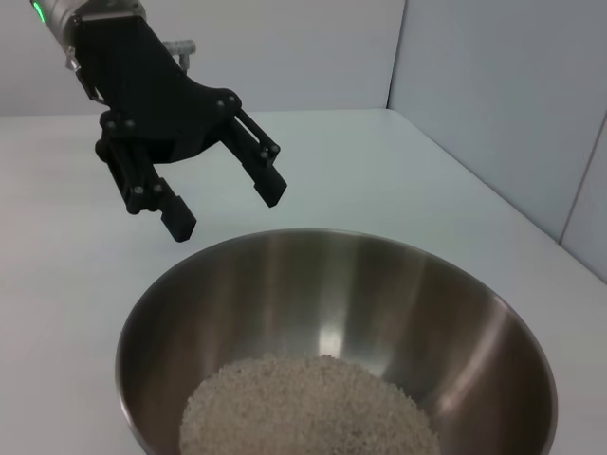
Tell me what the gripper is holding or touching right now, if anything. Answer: Nothing
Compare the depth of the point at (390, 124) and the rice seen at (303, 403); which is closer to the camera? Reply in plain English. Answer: Of the rice seen at (303, 403) and the point at (390, 124), the one nearer the lens is the rice seen at (303, 403).
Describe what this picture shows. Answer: A black two-fingered robot gripper is open above a shiny metal bowl containing pale grains that look like rice, on a white surface with light-coloured walls behind.
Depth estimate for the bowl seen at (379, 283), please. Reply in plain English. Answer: In this image, the depth of the bowl seen at (379, 283) is roughly 40.2 cm.
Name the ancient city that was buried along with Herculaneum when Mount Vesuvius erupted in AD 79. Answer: Pompeii was buried along with Herculaneum by the eruption of Mount Vesuvius in AD 79.
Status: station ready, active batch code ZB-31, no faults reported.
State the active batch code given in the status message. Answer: ZB-31
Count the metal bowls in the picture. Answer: There is one metal bowl.
